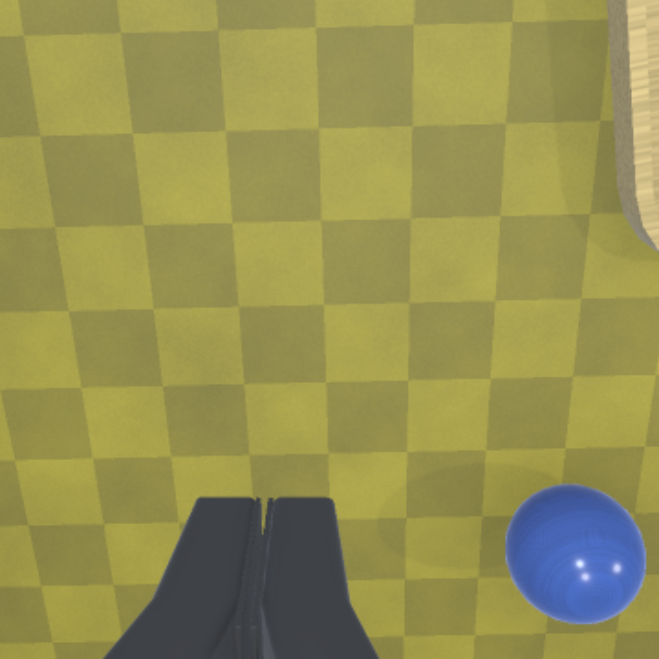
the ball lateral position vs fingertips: right 0.082 m
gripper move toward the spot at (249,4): left 0.013 m / up 0.082 m / forward 0.123 m
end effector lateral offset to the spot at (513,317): right 0.066 m
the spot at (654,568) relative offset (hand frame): right 0.126 m / down 0.104 m / forward 0.121 m
